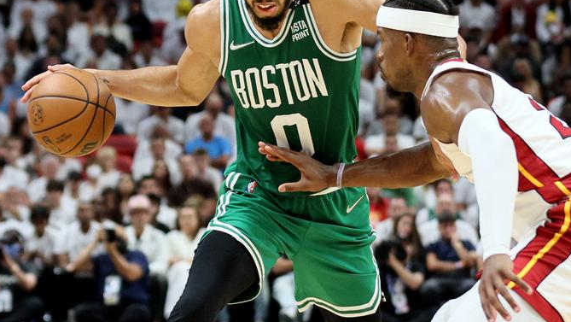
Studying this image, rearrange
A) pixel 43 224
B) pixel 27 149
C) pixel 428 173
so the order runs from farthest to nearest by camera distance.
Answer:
pixel 27 149, pixel 43 224, pixel 428 173

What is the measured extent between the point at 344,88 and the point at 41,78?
46.2 inches

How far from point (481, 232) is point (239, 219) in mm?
1282

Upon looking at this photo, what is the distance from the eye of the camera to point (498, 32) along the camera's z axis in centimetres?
1605

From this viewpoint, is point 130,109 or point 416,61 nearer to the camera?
point 416,61

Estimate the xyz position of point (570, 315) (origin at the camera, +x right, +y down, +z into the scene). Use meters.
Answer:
(0.81, 0.44, 3.51)

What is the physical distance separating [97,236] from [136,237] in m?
0.37

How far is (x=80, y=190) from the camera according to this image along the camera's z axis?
13447 mm

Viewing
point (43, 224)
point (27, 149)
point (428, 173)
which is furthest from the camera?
point (27, 149)

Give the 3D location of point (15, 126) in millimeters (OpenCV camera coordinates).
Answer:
(-3185, -402, 14978)

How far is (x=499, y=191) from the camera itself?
11.1ft

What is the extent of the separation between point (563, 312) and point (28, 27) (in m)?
13.7

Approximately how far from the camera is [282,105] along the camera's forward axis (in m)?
4.66

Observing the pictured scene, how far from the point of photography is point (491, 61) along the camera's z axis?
49.0ft

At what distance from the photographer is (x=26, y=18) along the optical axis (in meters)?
16.6

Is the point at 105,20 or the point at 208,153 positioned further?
the point at 105,20

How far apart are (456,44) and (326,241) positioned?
43.0 inches

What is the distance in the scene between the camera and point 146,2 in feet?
57.0

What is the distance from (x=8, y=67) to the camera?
625 inches

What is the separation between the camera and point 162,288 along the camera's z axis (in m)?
11.8

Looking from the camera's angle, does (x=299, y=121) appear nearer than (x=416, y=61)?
No

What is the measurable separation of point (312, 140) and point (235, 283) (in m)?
0.67

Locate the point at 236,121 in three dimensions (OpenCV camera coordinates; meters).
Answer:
(-0.19, -0.16, 4.98)
